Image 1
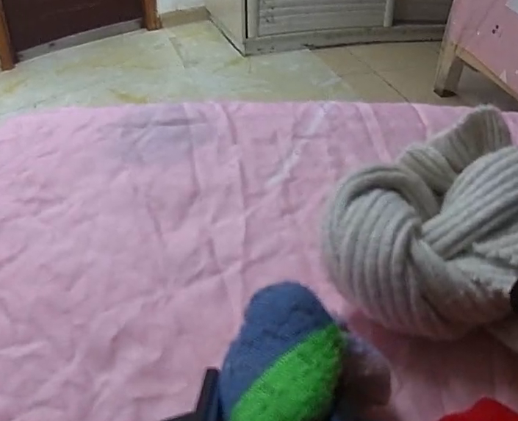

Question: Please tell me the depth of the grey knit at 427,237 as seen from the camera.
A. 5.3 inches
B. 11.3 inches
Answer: A.

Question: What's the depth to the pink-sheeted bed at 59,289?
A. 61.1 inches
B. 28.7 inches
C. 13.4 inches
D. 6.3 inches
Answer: D.

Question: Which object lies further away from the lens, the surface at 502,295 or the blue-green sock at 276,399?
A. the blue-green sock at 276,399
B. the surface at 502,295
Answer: B.

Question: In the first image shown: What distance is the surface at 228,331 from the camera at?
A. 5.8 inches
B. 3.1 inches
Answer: A.

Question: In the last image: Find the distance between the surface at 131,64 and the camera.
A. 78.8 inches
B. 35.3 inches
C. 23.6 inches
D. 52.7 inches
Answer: A.

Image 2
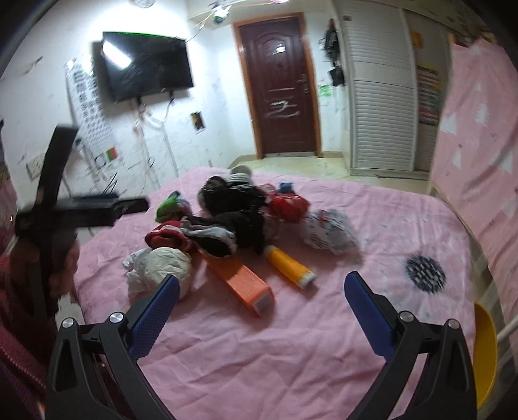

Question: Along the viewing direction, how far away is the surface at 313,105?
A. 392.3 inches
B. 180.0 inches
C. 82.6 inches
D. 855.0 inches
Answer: C.

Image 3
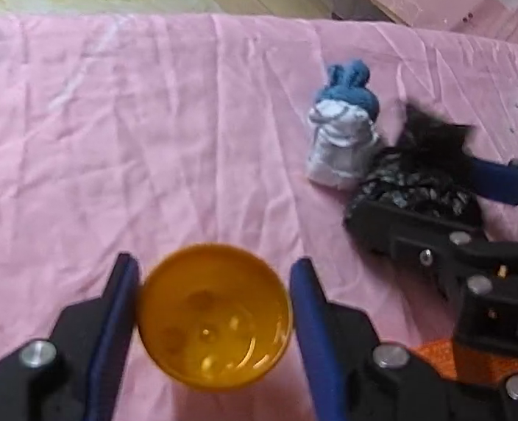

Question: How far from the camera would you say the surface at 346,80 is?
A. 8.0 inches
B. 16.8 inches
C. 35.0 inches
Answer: A.

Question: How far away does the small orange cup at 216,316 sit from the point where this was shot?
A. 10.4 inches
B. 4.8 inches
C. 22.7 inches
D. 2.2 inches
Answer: B.

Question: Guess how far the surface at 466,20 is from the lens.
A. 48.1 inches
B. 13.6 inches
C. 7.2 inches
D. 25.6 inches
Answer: A.

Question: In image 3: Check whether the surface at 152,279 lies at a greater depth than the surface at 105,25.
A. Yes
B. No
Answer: B.

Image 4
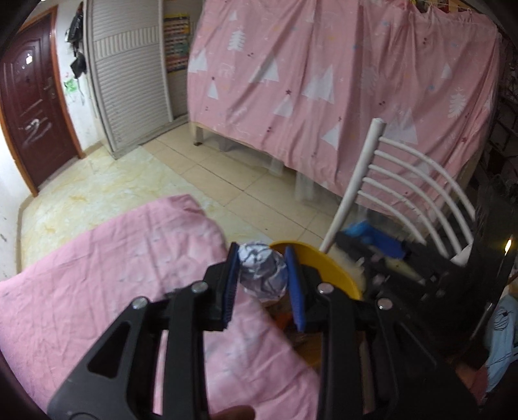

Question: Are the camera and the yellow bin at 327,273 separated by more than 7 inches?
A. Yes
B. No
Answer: A.

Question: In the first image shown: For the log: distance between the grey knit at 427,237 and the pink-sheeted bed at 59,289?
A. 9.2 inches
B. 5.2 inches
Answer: B.

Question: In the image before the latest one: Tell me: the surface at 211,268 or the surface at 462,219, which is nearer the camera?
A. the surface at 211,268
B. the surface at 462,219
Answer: A.

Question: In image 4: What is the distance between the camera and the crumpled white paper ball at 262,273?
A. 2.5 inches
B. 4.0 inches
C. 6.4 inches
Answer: B.

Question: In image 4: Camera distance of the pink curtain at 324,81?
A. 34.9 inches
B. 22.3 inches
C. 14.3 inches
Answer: A.

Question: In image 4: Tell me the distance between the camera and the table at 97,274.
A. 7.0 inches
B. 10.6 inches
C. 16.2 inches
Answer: A.

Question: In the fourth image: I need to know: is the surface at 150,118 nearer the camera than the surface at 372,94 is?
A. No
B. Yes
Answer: A.

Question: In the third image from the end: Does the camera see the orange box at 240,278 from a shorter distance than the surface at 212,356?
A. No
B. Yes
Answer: A.

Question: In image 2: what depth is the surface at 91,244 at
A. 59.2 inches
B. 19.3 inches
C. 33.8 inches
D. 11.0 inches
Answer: D.

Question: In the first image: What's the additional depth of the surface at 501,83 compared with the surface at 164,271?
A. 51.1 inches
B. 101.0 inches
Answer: A.

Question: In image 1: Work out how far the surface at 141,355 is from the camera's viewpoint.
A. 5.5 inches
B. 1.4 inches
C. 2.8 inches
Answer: A.

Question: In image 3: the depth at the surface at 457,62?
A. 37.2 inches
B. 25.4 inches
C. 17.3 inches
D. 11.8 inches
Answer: D.

